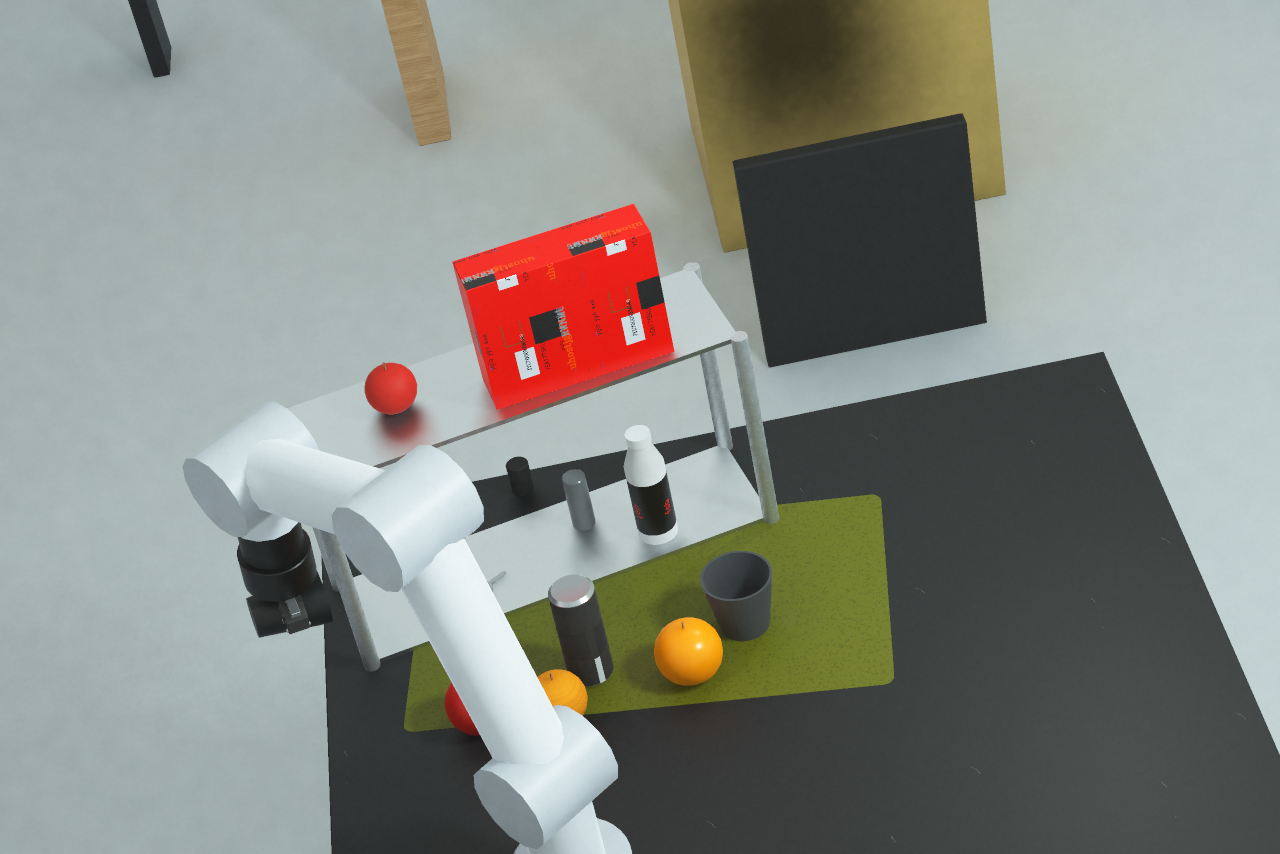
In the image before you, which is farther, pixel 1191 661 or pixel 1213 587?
pixel 1213 587

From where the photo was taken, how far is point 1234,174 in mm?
5097

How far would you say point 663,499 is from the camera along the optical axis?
3.08 meters

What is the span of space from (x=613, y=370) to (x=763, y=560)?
0.910 feet

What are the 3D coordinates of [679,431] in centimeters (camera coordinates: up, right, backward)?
(-0.8, 7.3, -476.7)

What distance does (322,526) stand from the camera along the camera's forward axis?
2575 mm

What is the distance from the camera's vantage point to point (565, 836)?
2.63 m

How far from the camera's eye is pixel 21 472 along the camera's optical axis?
16.414 ft

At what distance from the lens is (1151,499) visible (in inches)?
119.66

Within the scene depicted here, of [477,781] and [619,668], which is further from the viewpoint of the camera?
[619,668]

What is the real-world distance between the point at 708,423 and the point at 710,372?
1.62 m

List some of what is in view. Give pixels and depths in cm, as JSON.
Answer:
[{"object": "can", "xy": [581, 629], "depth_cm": 289.1}, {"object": "cylinder", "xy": [520, 476], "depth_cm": 321.1}]

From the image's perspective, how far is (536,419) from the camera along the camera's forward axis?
15.961ft

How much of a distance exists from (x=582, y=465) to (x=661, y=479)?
225 mm

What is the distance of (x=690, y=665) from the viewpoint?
2.88m

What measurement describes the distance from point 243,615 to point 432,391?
1.72 meters

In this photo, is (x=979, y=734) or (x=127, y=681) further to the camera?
(x=127, y=681)

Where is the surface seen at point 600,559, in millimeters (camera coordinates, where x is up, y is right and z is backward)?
(-159, -48, -3109)
